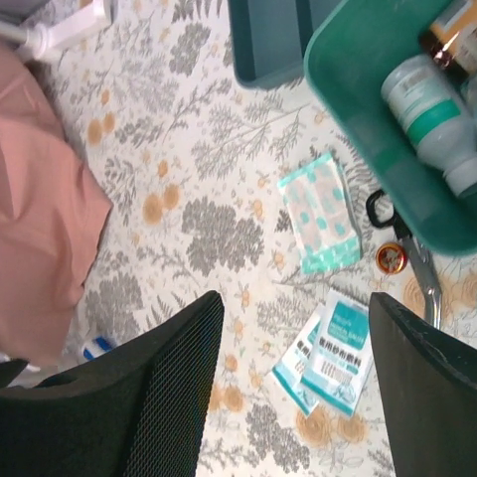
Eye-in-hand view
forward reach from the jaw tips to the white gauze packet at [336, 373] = 3.0 inches.
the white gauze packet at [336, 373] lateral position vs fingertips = 1.4 inches to the right.
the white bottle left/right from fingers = 3.3 inches to the right.
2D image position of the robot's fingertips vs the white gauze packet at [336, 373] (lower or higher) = Higher.
